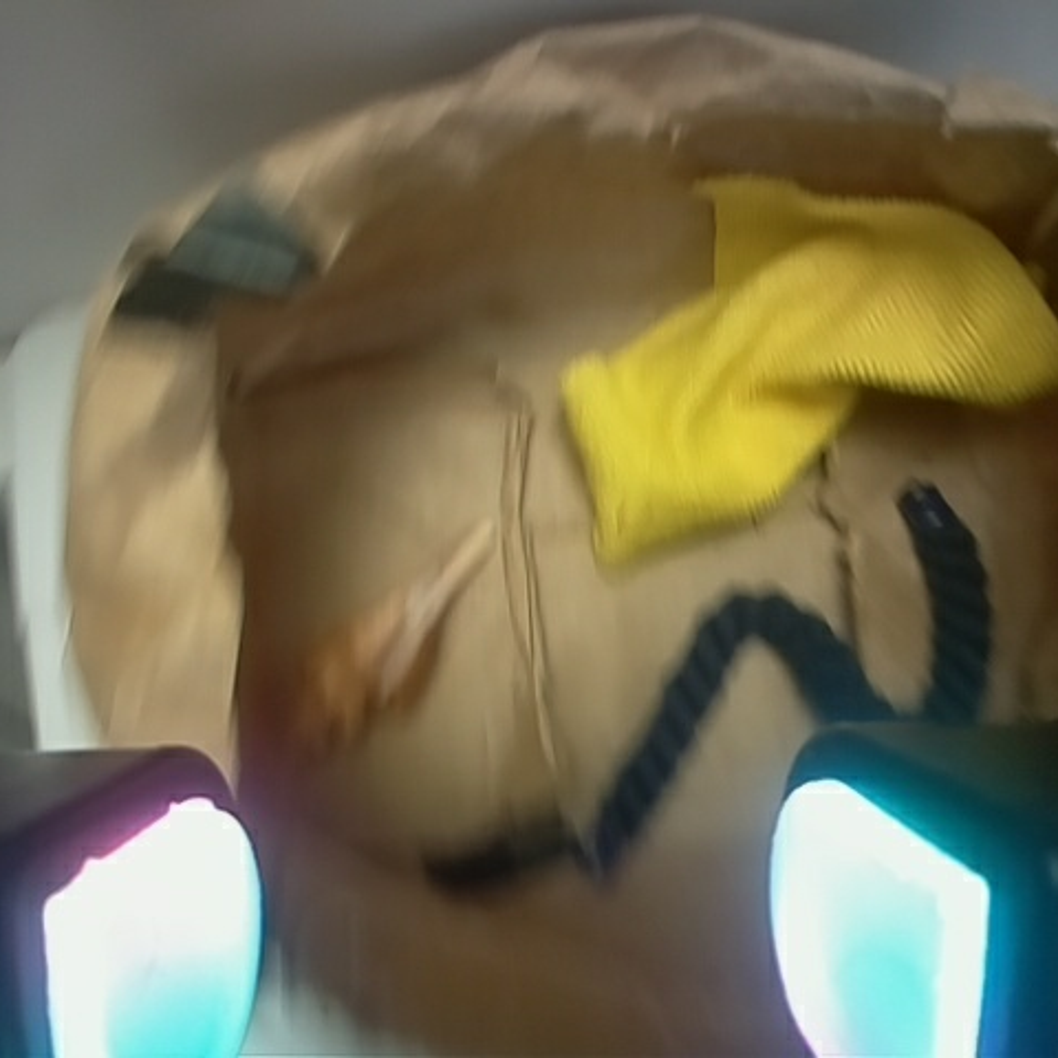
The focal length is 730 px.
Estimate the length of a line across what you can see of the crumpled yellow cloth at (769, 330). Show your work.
Real size ≈ 10.5 cm
Edges: (566, 416), (995, 236)
Size in pixels = √((995 - 566)² + (416 - 236)²) = 465 px
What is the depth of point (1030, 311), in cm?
15.1
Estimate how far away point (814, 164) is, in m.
0.16
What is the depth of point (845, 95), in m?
0.14
